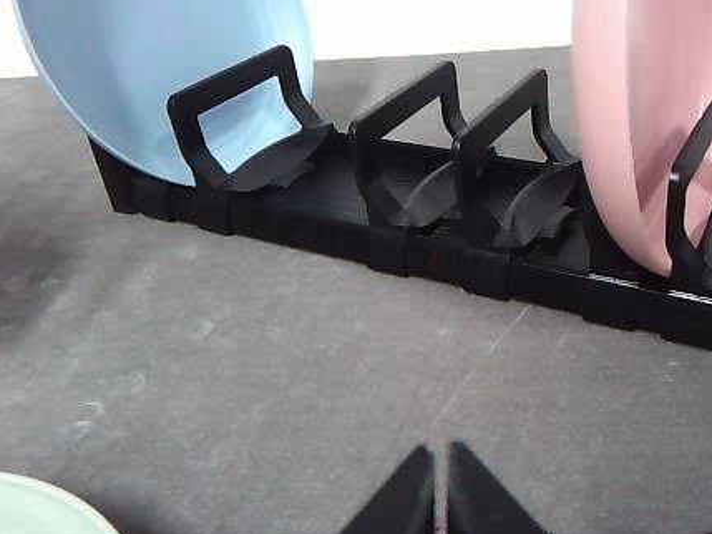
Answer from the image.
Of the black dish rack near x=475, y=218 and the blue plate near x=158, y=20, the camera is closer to the black dish rack.
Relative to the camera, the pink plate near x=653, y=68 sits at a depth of 34.9 cm.
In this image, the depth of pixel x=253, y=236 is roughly 44.3 cm.
